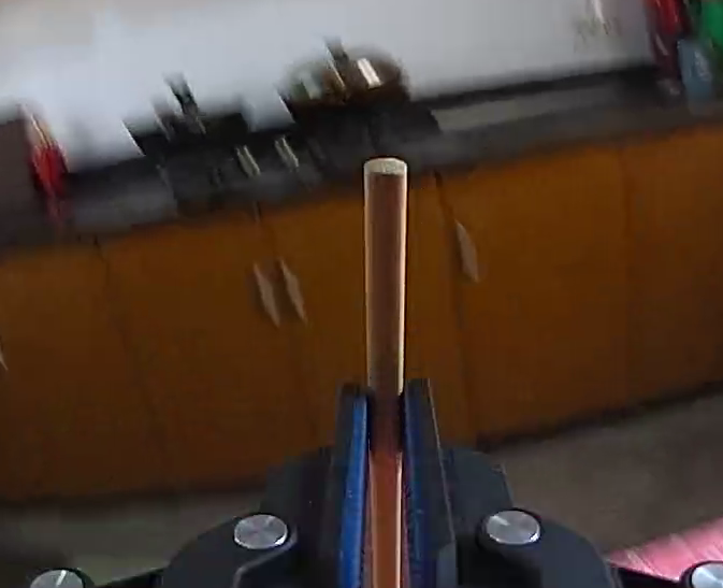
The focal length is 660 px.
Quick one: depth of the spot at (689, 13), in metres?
About 1.62 m.
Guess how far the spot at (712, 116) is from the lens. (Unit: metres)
About 1.32 m.
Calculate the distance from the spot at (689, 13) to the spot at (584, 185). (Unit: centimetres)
About 77 cm.
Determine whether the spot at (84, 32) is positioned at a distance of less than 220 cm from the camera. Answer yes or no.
Yes.
